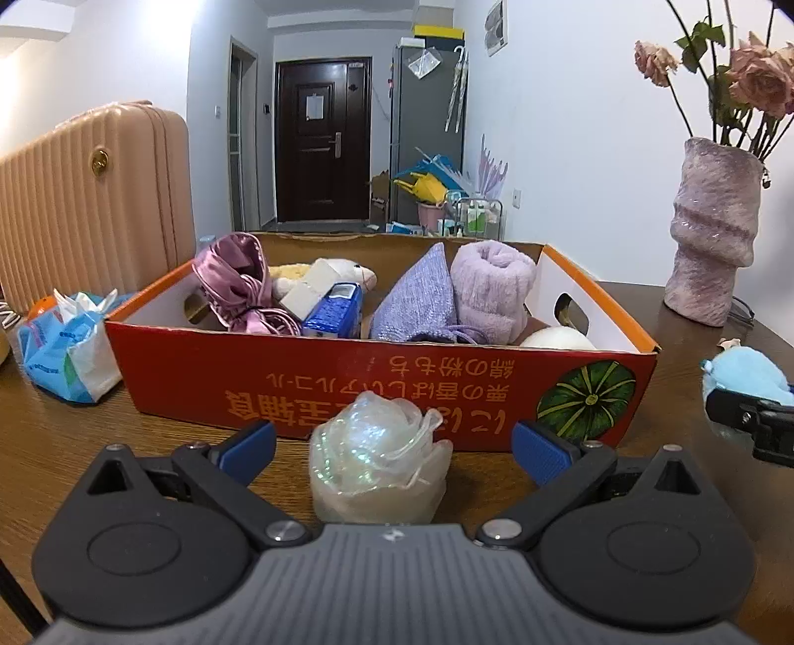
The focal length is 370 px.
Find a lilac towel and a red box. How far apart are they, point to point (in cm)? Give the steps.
Lilac towel: at (492, 276), depth ~ 21.5 cm
Red box: at (183, 370), depth ~ 18.4 cm
Offset in the image plane ~ 18.5 cm
Depth offset = 21.5 - 18.4 = 3.1 cm
Total distance = sqrt(offset in the image plane**2 + depth offset**2) = sqrt(18.5**2 + 3.1**2) = 18.8 cm
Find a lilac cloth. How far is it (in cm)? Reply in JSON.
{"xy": [232, 272], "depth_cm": 24.2}
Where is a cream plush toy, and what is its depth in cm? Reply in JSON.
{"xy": [288, 274], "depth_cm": 28.8}
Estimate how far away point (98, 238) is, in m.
0.29
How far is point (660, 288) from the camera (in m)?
0.48
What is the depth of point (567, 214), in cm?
116.0
